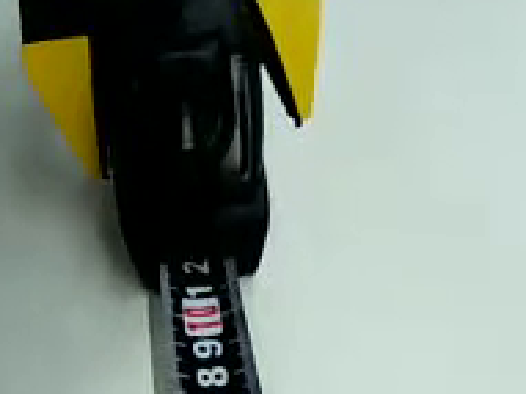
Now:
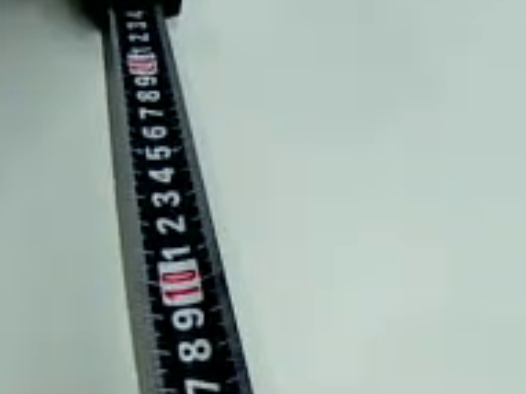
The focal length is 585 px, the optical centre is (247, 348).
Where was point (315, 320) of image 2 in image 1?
out of view
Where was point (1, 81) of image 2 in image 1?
[23, 368]
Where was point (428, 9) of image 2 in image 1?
out of view
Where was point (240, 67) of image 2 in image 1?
out of view
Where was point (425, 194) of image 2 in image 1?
out of view
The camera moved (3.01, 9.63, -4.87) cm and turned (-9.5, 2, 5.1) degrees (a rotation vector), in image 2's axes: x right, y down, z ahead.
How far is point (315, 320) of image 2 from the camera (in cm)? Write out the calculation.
Match in image 1: out of view, so can't triangulate
Depth by eye ≈ 15.9 cm
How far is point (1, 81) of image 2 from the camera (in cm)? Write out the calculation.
Match in image 1: (23, 368)
Lens distortion: too large to triangulate
Depth by eye ≈ 21.0 cm
